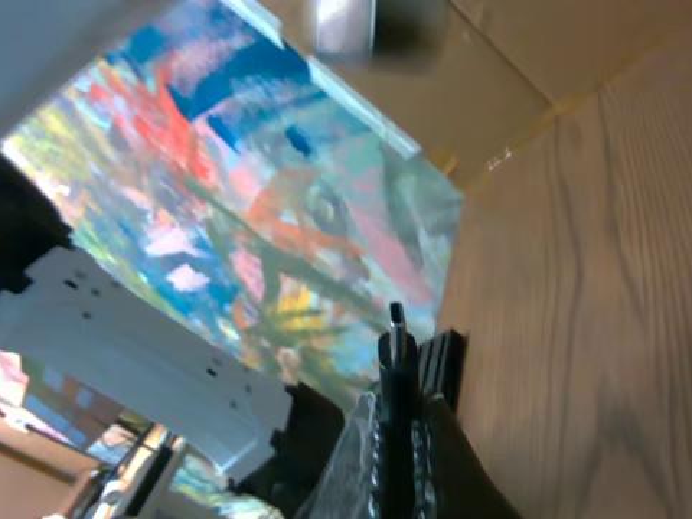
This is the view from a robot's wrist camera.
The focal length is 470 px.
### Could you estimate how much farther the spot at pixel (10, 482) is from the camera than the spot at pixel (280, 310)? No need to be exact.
roughly 2.3 m

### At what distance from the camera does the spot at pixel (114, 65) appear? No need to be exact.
roughly 0.9 m

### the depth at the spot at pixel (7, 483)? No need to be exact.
roughly 3.6 m

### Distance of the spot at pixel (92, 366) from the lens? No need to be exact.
roughly 0.3 m

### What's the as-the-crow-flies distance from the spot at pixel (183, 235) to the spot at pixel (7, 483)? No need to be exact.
roughly 3.6 m

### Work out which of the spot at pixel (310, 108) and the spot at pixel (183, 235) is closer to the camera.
the spot at pixel (310, 108)

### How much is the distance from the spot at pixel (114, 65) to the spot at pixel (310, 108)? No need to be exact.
roughly 0.4 m

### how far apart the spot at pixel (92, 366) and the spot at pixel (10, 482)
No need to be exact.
roughly 4.3 m

